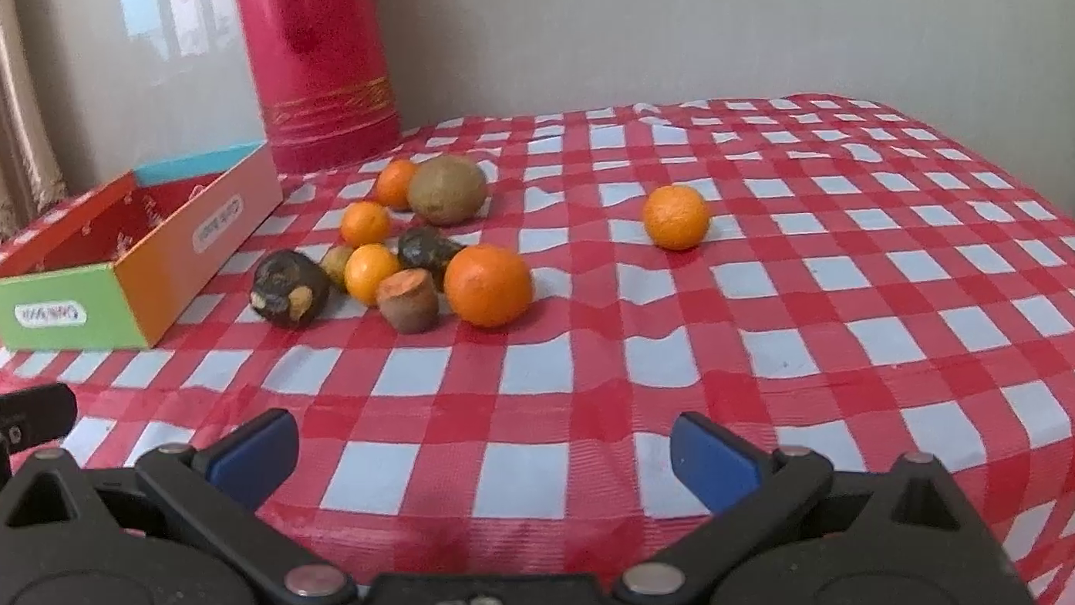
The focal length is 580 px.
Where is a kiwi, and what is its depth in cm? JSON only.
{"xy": [447, 189], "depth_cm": 36.5}
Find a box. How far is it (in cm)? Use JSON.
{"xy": [105, 276], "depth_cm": 26.7}
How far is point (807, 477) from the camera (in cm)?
7.6
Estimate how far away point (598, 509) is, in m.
0.17
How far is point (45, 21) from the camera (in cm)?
63.4
